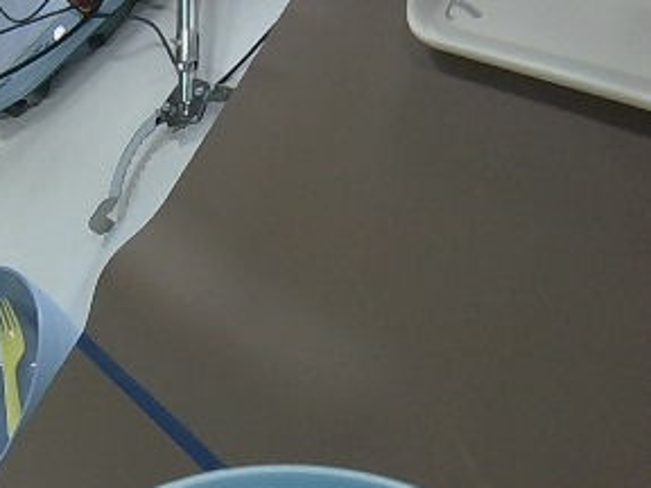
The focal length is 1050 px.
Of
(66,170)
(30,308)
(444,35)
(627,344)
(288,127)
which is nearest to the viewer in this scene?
(627,344)

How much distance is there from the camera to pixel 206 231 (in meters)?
0.599

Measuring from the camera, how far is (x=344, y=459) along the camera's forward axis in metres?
0.471

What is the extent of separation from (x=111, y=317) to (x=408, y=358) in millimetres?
216

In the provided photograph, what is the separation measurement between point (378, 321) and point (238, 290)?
0.099m

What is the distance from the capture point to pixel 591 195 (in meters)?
0.454

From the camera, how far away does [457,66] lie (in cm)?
53.5

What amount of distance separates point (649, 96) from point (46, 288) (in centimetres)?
56.1

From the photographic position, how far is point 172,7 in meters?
0.917

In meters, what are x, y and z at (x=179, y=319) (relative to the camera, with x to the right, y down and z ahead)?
(-0.081, 0.042, 0.581)

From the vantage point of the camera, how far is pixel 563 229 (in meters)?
0.456

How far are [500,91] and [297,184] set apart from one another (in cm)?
12.0

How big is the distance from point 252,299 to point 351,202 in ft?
0.239

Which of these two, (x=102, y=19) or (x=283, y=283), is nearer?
(x=283, y=283)

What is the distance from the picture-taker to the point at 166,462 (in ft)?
1.770

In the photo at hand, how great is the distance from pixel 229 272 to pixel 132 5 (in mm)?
461

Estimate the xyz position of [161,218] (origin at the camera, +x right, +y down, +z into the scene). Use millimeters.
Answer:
(-99, -16, 631)

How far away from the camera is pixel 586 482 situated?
0.399 meters

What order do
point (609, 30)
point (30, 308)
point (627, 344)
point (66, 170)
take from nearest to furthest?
point (627, 344) < point (609, 30) < point (30, 308) < point (66, 170)

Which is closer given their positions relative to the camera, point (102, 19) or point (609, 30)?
point (609, 30)

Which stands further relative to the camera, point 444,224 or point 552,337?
point 444,224

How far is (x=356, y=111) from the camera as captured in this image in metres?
0.566

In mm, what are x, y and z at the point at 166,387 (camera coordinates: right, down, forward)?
(-86, 78, 564)
